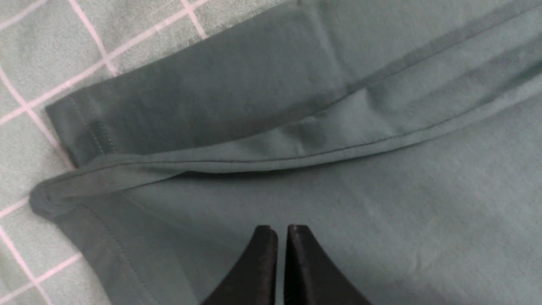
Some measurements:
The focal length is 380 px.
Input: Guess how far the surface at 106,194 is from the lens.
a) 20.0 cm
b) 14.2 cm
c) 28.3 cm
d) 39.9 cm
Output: a
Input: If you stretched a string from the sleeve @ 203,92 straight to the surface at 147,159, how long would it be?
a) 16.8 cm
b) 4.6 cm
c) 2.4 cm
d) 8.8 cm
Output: b
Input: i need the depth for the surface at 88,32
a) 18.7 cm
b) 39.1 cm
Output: a
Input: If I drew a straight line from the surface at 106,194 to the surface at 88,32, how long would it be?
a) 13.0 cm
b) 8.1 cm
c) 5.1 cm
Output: b
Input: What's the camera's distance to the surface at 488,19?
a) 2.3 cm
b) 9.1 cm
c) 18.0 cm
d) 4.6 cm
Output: c
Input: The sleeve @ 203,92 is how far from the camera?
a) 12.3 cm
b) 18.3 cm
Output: b
